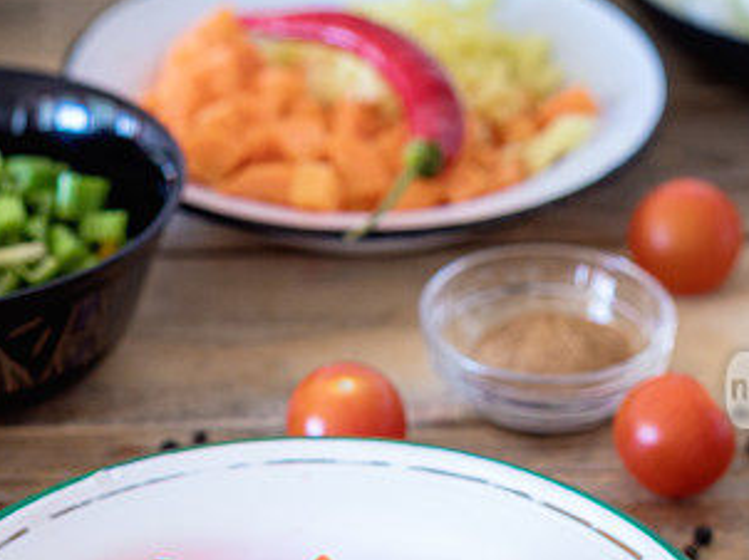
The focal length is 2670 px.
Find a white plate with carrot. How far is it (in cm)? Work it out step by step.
Location: (378, 87)
Edges: (65, 68), (660, 102)
Apparent span = sqrt((660 - 65)**2 + (102 - 68)**2) = 596 px
Actual span ~ 20.6 cm
Distance = focal length * actual span / apparent span = 2670 * 20.6 / 596 = 92.3 cm
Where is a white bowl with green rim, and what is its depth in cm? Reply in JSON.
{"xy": [276, 529], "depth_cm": 72.9}
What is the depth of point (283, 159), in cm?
89.9
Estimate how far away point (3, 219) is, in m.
0.824
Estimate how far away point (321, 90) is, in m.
0.931
